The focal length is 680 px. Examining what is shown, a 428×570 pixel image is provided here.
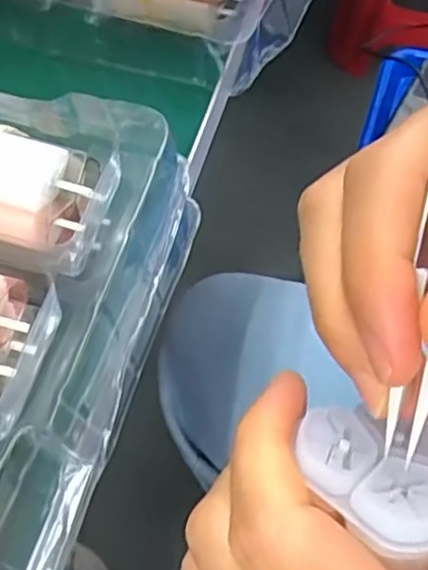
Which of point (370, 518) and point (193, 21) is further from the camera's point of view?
point (193, 21)

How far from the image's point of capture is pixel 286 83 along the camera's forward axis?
1278 mm

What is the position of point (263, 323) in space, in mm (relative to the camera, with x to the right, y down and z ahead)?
(34, 26, 475)

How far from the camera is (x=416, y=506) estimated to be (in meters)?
0.144

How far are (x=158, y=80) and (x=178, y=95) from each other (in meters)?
0.012

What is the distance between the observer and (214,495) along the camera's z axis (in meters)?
0.159

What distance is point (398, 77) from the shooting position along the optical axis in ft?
2.222

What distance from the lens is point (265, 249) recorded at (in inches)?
50.47

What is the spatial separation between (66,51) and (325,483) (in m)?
0.240

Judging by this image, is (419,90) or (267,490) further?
(419,90)

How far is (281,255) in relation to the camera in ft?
4.215

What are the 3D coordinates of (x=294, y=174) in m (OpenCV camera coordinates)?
(0.156, -0.214, 1.299)

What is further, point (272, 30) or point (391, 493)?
point (272, 30)

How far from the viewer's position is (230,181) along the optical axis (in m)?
1.258

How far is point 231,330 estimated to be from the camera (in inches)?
18.92

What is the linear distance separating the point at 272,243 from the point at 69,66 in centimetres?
98.6

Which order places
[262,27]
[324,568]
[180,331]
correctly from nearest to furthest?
[324,568] < [262,27] < [180,331]

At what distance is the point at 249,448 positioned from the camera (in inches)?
5.92

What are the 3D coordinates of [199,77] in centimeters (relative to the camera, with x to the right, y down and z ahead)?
(-0.6, -9.3, 29.7)

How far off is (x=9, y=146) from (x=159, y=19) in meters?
0.138

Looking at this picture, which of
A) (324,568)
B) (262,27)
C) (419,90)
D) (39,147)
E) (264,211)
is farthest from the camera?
(264,211)

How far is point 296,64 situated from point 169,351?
0.938 metres

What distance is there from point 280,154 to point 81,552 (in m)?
0.775
